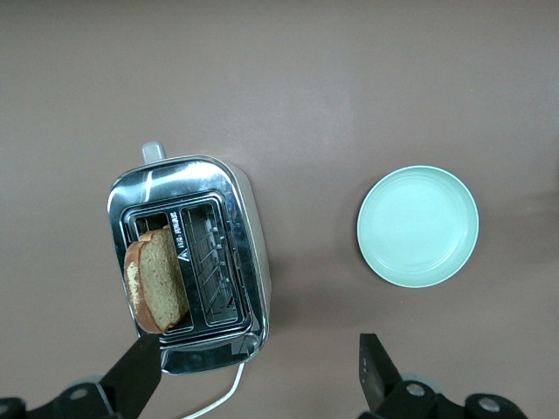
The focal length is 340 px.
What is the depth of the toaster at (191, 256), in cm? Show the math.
Actual size ≈ 24.7 cm
Opposite edges: (171, 158), (215, 369)
Apparent size = √((215 - 171)² + (369 - 158)²) = 216 px
Distance = focal length × actual size / apparent size = 340 × 24.7 / 216 = 38.9 cm
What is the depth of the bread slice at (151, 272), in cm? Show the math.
Actual size ≈ 10.6 cm
Opposite edges: (142, 235), (166, 330)
Apparent size = √((166 - 142)² + (330 - 235)²) = 98 px
Distance = focal length × actual size / apparent size = 340 × 10.6 / 98 = 36.8 cm
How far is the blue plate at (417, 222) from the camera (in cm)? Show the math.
Actual size ≈ 19.7 cm
Opposite edges: (357, 226), (478, 226)
Apparent size = 478 - 357 = 121 px
Distance = focal length × actual size / apparent size = 340 × 19.7 / 121 = 55.4 cm
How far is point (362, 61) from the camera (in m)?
0.537
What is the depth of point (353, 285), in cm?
57.3
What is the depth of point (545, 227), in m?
0.567
